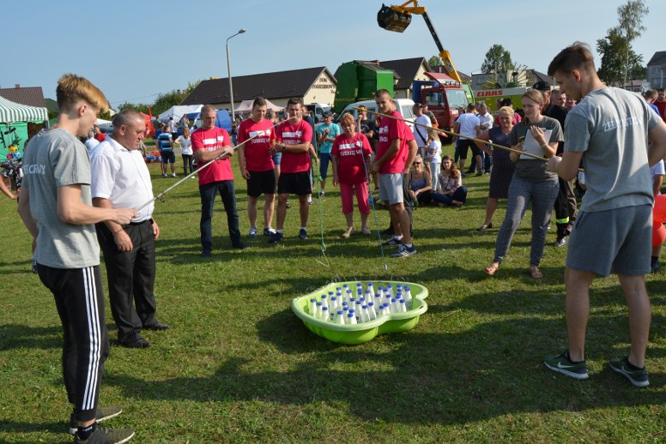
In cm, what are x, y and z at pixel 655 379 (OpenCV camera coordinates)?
(215, 105, 350)

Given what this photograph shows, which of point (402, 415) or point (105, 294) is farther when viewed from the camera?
point (105, 294)

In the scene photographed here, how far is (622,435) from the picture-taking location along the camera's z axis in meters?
2.93

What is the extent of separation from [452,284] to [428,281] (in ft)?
0.87

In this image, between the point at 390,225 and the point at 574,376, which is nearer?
the point at 574,376

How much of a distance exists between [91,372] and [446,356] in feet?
8.07

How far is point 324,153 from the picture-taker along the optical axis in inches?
500

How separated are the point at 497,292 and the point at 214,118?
4.31 m

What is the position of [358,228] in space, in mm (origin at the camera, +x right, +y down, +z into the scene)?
(417, 106, 8716)

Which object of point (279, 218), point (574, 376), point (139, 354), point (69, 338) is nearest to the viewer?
point (69, 338)

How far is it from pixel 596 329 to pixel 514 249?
2639 millimetres

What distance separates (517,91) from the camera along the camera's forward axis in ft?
107

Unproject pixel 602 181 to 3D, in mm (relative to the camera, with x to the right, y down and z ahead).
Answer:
(1652, -250, 3245)

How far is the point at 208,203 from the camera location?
23.5 ft

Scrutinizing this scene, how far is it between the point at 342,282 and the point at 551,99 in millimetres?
4861

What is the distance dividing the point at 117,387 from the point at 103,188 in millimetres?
1493

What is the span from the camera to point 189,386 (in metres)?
3.76

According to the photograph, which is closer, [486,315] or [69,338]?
[69,338]

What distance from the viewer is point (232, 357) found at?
4.19 metres

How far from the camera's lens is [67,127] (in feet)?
9.32

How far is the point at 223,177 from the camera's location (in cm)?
719

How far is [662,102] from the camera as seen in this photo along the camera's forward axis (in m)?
12.2

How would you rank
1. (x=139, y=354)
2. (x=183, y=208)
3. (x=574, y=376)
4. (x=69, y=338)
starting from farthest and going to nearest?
(x=183, y=208) → (x=139, y=354) → (x=574, y=376) → (x=69, y=338)
